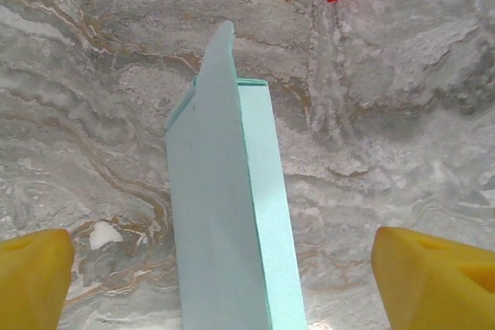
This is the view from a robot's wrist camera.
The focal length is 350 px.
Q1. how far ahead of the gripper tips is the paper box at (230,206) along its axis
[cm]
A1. 4.5

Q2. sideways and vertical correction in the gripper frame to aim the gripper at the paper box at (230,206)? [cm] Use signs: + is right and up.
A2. [0.4, -2.3]

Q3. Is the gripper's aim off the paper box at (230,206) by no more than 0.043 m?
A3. Yes.

